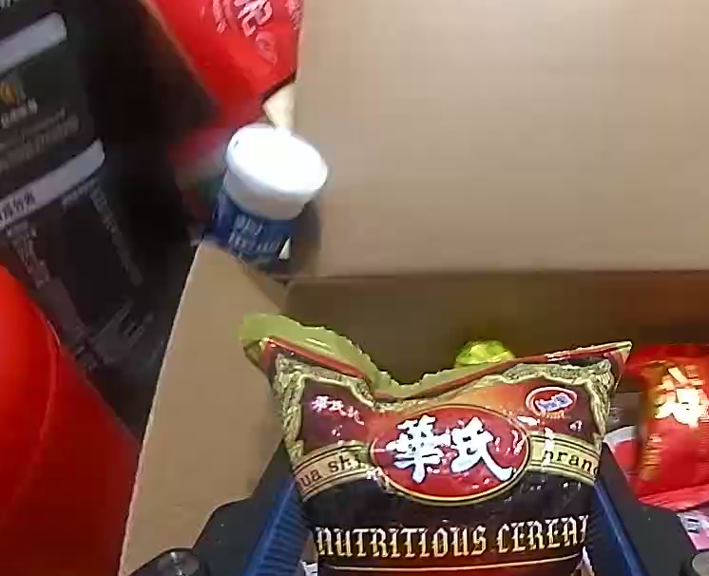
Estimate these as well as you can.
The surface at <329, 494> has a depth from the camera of 94 mm.
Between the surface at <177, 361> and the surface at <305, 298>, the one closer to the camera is the surface at <177, 361>.
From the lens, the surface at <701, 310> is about 200 mm away.
